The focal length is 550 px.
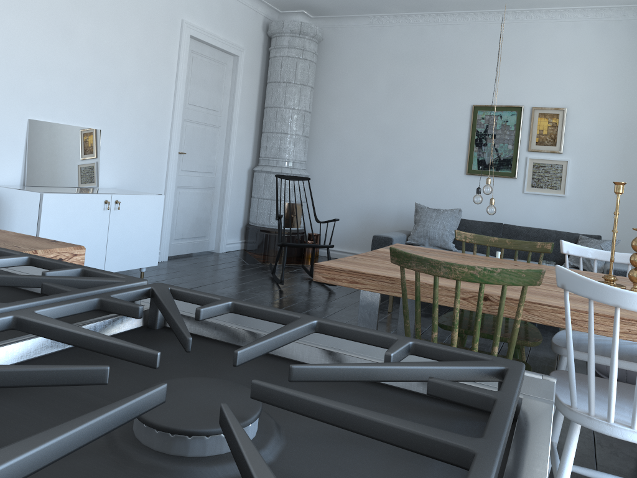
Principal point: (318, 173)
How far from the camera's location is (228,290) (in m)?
4.60

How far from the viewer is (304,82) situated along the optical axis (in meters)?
6.81

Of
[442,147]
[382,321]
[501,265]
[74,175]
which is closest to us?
[501,265]

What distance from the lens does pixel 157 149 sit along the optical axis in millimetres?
5422

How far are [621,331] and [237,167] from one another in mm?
5532

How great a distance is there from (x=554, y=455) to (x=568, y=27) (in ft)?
17.4

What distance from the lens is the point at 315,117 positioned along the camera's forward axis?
23.8 feet

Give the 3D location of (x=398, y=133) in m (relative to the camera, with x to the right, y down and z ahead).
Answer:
(0.99, -0.50, 6.76)

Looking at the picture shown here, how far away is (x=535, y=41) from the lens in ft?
20.2

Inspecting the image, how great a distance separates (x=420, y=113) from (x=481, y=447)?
21.5 feet

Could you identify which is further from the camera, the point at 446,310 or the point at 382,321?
the point at 446,310

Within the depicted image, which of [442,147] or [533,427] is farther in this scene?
[442,147]

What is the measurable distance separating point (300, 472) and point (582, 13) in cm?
660

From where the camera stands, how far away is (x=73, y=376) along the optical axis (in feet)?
0.95

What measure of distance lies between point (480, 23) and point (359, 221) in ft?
9.11

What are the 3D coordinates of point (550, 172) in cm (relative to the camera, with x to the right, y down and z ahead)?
(255, -2, 601)

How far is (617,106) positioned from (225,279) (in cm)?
440

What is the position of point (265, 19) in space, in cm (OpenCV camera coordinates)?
(-68, -197, 701)

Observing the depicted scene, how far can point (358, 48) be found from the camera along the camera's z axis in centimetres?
703

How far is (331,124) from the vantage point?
7.14m

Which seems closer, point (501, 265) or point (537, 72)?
point (501, 265)

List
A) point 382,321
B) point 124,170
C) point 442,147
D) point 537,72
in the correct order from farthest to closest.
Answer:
point 442,147, point 537,72, point 124,170, point 382,321

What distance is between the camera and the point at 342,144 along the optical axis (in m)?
7.07
